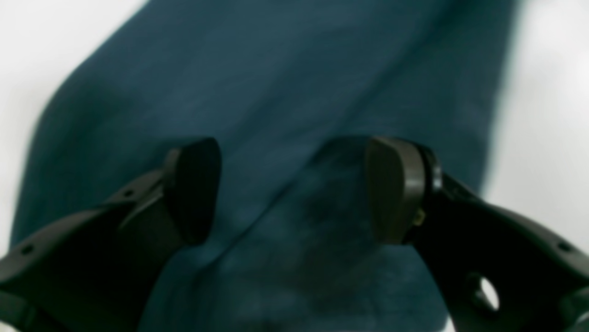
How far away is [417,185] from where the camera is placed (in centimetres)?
7.3

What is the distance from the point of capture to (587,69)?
0.434 ft

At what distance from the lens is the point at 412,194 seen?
7.3 cm
